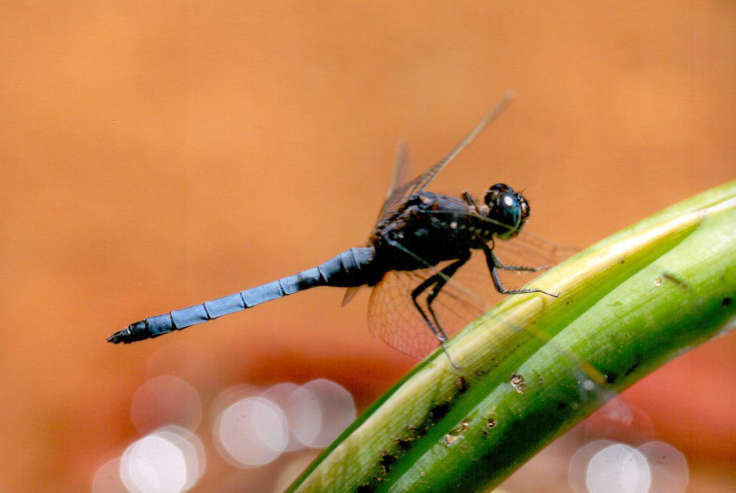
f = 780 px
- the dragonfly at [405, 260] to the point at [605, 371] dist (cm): 2.4
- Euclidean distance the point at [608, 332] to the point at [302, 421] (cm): 4.9
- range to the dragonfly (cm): 6.0
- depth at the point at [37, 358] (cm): 8.5
